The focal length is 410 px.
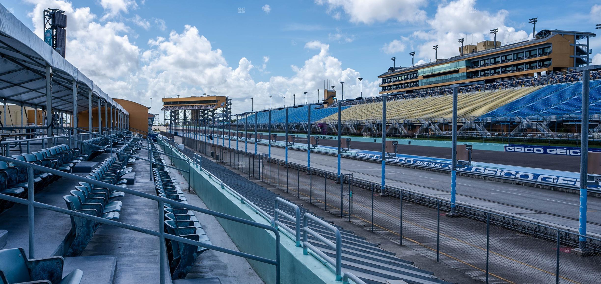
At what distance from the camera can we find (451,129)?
5706 centimetres

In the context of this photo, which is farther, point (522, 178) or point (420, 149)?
point (420, 149)

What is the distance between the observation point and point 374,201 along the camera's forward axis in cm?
1970

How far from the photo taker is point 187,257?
6.25 m

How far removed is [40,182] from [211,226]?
3942 mm

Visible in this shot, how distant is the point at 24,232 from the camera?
5820mm

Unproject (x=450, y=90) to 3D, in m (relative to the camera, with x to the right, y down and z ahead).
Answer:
(27.05, -9.27, 73.38)

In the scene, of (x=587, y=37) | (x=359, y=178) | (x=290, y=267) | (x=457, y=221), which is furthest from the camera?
(x=587, y=37)

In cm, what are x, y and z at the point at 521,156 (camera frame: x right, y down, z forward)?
(2023, 132, 3734)

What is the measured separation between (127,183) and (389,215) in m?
10.3

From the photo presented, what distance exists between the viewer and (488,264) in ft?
36.8

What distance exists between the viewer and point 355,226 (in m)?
15.7

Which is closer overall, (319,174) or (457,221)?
(457,221)

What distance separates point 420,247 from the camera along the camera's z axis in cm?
1288

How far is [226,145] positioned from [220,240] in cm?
6392

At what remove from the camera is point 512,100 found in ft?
180

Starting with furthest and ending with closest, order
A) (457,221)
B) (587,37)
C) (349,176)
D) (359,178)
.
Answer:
1. (587,37)
2. (359,178)
3. (349,176)
4. (457,221)

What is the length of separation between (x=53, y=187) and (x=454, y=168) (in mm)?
14582

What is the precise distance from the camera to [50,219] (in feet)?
22.4

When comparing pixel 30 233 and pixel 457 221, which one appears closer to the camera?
pixel 30 233

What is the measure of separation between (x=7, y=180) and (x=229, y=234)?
4.65 m

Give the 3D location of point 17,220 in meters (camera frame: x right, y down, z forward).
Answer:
(-4.49, 1.25, 6.46)

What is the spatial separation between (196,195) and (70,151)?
5.58 meters
